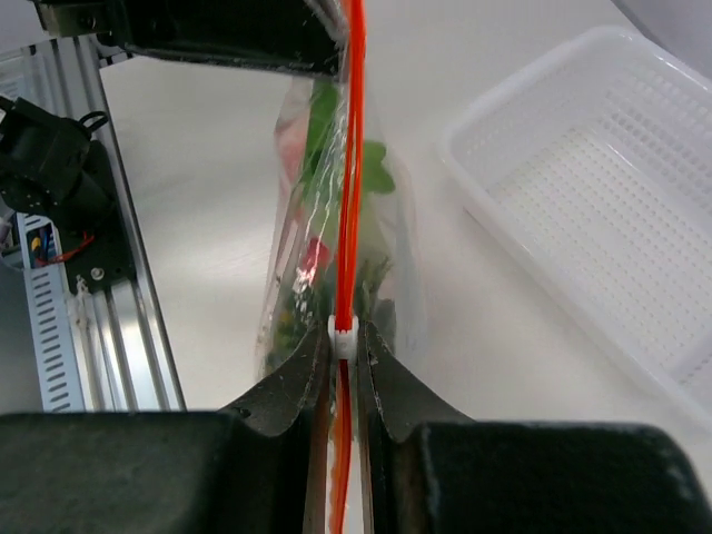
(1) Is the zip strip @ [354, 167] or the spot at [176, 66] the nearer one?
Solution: The closer one is the zip strip @ [354, 167].
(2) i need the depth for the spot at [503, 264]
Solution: Its depth is about 47.2 cm.
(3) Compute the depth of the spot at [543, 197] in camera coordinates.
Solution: Roughly 49.7 cm.
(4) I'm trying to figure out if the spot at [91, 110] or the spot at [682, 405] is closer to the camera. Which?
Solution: The spot at [682, 405], it seems.
